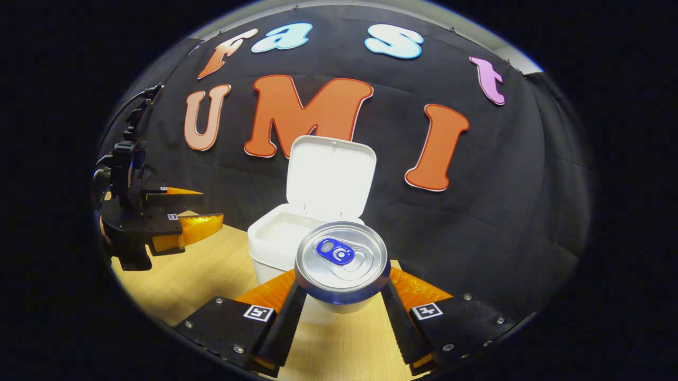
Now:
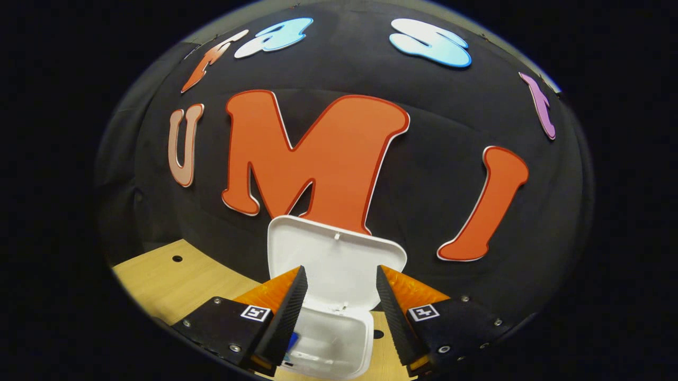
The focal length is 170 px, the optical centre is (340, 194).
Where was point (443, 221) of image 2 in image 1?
[403, 152]
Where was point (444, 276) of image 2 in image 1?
[417, 207]
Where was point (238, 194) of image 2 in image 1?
[259, 143]
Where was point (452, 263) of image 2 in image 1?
[420, 192]
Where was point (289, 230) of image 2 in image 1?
[306, 146]
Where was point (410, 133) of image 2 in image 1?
[374, 97]
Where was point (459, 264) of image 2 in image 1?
[427, 194]
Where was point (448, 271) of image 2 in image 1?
[420, 202]
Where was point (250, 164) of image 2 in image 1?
[272, 120]
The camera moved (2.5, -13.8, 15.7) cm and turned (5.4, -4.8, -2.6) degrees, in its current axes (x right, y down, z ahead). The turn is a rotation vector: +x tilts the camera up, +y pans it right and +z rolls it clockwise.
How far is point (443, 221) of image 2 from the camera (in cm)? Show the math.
Same point in image 1: (403, 152)
Lens distortion: too large to triangulate
Estimated depth ~ 26.7 cm
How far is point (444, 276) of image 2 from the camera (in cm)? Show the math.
Same point in image 1: (417, 207)
Lens distortion: too large to triangulate
Estimated depth ~ 31.4 cm
